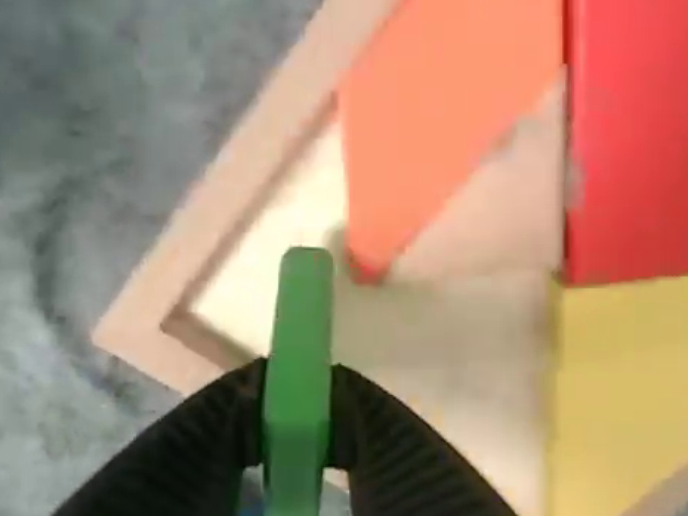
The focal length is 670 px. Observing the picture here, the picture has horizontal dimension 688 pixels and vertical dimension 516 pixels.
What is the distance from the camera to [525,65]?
0.115 m

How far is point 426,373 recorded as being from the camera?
13.9 cm

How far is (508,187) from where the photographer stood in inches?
4.86

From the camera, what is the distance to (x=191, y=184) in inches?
4.89

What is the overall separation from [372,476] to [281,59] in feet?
0.231

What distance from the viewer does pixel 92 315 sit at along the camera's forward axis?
0.439 feet

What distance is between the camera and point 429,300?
0.433 ft

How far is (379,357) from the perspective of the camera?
137 millimetres

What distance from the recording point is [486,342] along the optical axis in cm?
13.6

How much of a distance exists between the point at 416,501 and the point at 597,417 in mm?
64

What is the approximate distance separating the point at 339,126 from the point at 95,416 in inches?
3.19

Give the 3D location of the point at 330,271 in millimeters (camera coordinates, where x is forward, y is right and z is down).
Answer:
(122, -2, 2)

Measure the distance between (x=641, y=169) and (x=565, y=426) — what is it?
0.054 m

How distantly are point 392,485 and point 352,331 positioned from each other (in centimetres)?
4.4

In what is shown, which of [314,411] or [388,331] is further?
[388,331]

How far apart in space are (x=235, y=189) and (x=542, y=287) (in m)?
0.062

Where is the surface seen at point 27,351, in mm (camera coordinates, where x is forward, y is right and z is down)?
(136, -65, 19)

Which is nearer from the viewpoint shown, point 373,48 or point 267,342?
point 373,48

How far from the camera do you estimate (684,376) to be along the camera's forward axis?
136 millimetres

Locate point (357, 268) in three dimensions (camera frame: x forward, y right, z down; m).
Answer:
(0.128, 0.003, 0.002)
